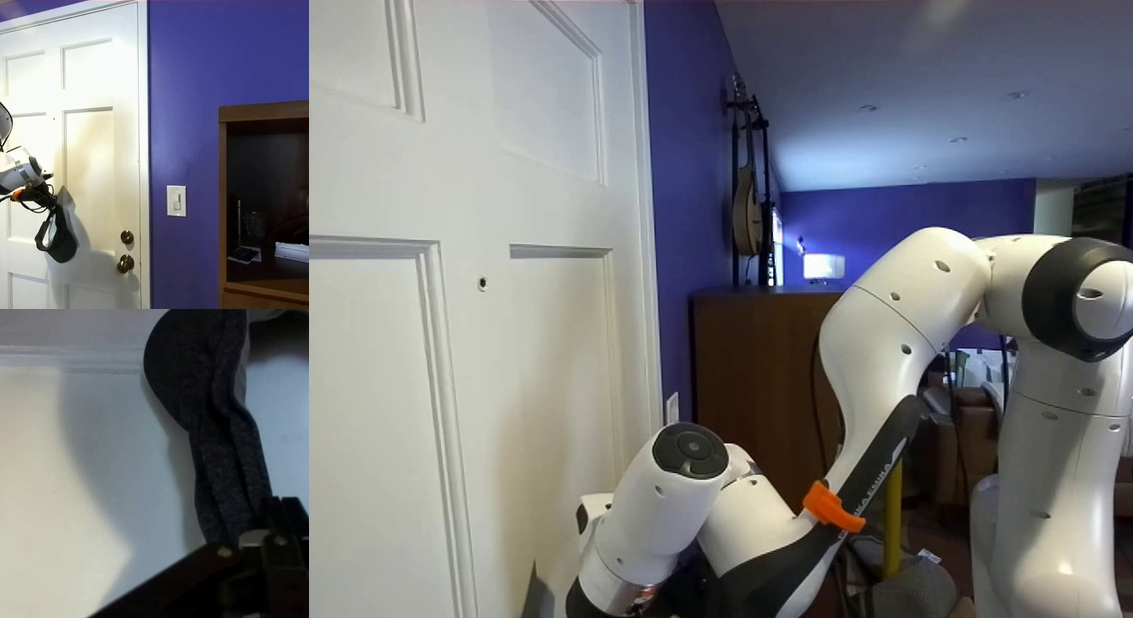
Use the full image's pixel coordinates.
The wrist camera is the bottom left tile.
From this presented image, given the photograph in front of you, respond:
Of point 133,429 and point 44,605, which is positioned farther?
point 133,429

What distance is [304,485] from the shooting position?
0.776ft

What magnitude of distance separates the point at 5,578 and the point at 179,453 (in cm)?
13.0

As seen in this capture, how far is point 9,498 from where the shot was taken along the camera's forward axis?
10.85 inches

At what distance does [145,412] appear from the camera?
0.308 meters

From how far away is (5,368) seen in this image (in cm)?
37.0

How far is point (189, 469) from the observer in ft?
0.871

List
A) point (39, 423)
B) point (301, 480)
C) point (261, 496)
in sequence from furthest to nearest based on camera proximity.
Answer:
point (39, 423) > point (301, 480) > point (261, 496)

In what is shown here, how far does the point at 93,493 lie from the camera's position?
266 mm

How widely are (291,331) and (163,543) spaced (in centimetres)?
21.7

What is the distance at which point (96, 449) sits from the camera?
0.292 meters

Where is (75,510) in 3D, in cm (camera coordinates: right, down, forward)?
(-4.9, 3.0, 26.0)

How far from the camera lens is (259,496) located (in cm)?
17.2

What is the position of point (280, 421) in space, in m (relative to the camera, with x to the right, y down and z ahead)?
(0.089, -0.030, 0.275)

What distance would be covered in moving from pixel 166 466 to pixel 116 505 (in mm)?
42

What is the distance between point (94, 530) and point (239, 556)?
0.147m

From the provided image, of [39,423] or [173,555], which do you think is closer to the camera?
[173,555]

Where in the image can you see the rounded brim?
[184,358]
